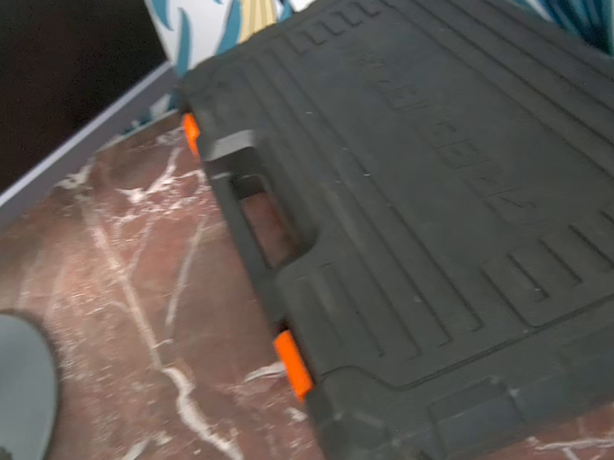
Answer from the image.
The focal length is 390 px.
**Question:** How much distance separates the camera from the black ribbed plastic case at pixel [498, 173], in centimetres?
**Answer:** ~28.4 centimeters.

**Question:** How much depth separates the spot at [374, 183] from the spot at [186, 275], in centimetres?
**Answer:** ~6.4 centimeters.

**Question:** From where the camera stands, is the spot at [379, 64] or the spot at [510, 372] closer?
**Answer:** The spot at [510, 372].

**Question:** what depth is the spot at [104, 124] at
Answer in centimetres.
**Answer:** ~20.3 centimeters.

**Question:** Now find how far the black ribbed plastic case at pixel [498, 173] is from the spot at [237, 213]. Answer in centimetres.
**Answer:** ~17.6 centimeters.

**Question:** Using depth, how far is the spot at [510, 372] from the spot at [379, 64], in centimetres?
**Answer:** ~23.1 centimeters.

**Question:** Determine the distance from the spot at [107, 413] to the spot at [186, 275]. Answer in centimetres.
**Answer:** ~13.2 centimeters.

